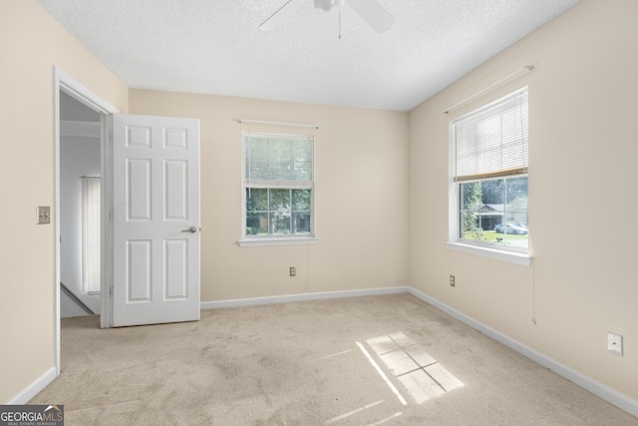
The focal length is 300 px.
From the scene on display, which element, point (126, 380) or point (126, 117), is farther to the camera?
point (126, 117)

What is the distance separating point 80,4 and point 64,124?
270 cm

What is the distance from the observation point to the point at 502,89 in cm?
257

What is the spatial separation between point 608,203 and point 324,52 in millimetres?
2281

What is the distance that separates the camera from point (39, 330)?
1958mm

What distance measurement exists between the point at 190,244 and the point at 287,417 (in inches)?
79.8

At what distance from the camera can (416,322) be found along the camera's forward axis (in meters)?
3.04

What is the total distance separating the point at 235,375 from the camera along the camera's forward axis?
2.10 metres

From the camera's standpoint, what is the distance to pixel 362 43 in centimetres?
243

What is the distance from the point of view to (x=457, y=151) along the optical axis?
326cm

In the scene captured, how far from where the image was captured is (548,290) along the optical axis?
7.19ft

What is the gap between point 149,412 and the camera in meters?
1.71

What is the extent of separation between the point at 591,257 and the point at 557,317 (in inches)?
20.2

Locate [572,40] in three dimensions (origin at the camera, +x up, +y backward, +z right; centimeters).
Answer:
(116, -201, 170)

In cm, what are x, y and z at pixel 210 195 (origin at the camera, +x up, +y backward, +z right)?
(21, -352, -127)

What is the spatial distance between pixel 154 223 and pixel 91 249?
2486 millimetres

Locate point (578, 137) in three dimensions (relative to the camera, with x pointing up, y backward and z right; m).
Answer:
(0.50, -1.98, 1.72)

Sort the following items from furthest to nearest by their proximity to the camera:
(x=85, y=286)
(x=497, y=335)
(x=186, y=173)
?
(x=85, y=286) > (x=186, y=173) > (x=497, y=335)

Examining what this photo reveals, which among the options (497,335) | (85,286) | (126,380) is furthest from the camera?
(85,286)

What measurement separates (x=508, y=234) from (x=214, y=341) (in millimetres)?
2754

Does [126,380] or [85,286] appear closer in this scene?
[126,380]

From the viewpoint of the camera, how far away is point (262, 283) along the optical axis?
3.68 m

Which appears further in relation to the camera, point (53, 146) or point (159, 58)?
point (159, 58)
